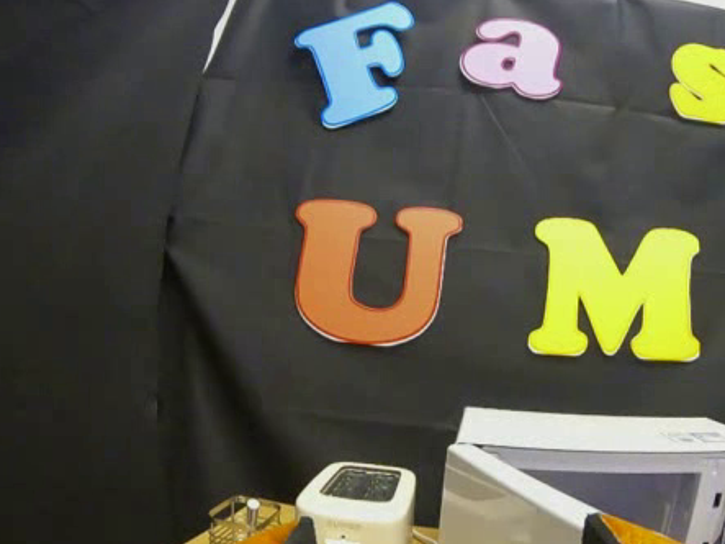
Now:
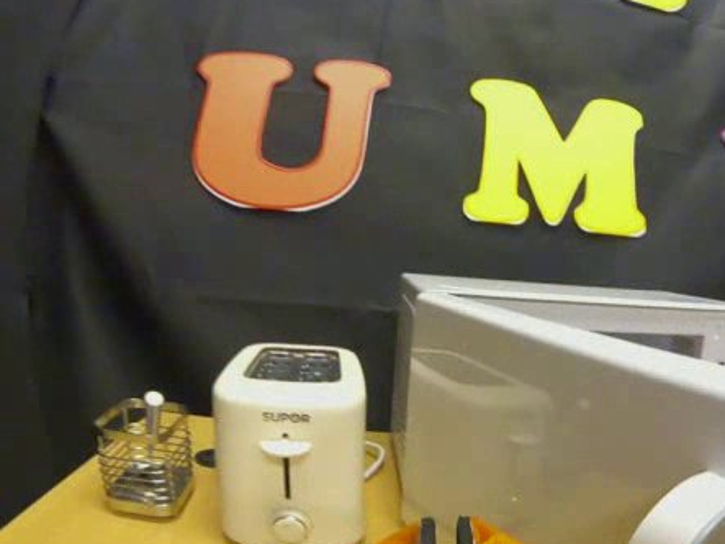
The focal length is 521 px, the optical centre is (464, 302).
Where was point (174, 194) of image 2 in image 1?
[281, 327]
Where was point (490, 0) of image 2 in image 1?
[550, 134]
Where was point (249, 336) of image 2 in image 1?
[338, 452]
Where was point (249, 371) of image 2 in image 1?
[326, 487]
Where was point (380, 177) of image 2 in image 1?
[455, 315]
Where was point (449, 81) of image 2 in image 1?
[516, 219]
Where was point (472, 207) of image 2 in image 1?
[536, 341]
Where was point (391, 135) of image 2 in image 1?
[464, 276]
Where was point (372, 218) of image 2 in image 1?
[448, 352]
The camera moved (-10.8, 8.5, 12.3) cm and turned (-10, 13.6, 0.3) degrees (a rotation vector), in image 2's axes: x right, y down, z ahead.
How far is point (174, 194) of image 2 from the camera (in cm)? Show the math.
Match in image 1: (281, 327)
Lens distortion: too large to triangulate
Estimated depth ≈ 71.3 cm
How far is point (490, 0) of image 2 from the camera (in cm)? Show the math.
Match in image 1: (550, 134)
Lens distortion: too large to triangulate
Estimated depth ≈ 84.7 cm
